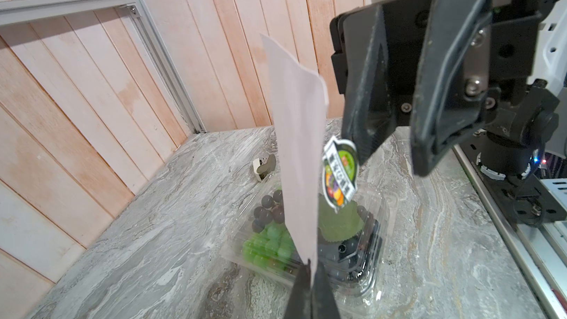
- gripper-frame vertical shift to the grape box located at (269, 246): down by 16.7 cm
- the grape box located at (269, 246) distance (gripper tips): 23.3 cm
